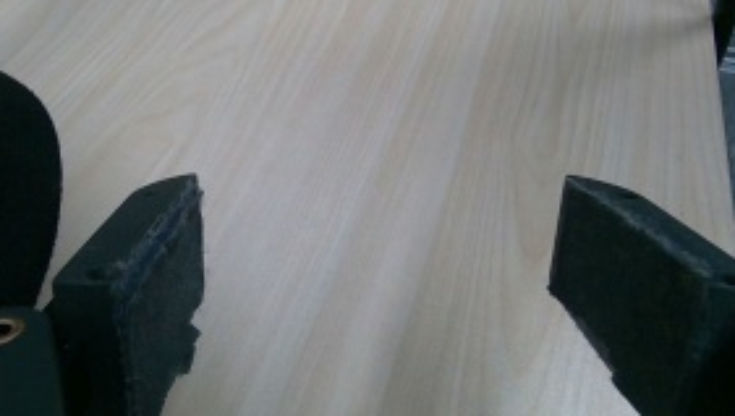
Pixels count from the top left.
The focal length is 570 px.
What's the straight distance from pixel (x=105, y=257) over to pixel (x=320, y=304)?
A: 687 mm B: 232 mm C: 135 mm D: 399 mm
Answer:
C
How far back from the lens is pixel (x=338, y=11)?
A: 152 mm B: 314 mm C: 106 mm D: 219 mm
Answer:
B
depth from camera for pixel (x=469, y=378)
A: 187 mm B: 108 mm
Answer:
A
